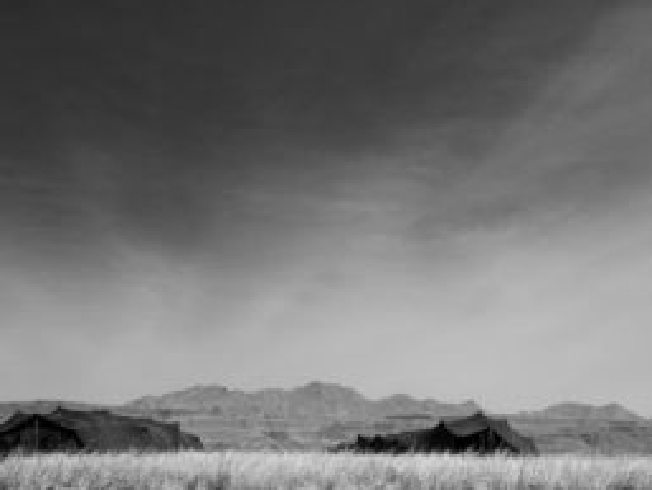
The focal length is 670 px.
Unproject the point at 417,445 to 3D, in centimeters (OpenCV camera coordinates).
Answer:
(340, 759, 2410)

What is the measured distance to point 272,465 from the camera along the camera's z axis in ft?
48.0

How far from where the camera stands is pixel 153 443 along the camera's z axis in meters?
24.9

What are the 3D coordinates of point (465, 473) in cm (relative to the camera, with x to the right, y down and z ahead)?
(300, 500, 1390)

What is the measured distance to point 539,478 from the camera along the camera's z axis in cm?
1362

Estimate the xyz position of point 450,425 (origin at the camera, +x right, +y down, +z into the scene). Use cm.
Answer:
(465, 691, 2436)

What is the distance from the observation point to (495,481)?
13438 millimetres

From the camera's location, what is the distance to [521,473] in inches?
547

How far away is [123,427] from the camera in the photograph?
930 inches

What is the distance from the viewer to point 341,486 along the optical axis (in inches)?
523

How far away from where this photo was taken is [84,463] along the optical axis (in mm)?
14885

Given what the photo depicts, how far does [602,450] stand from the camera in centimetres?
5810
